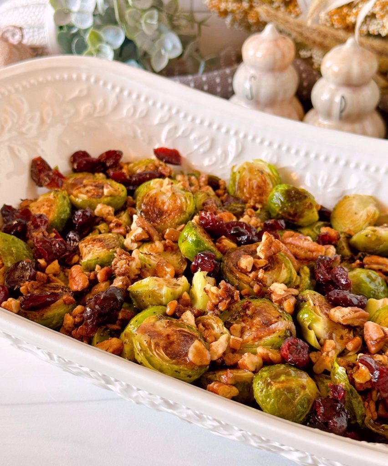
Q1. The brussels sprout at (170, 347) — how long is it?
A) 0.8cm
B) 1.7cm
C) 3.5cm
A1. C

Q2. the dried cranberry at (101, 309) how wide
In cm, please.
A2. 1.3cm

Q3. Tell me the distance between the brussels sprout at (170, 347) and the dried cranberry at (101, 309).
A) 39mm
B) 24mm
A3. A

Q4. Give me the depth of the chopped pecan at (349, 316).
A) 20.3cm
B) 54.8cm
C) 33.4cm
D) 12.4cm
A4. C

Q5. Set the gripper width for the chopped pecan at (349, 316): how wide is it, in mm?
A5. 8mm

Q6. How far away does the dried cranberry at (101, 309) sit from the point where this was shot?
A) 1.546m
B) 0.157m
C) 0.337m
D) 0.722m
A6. C

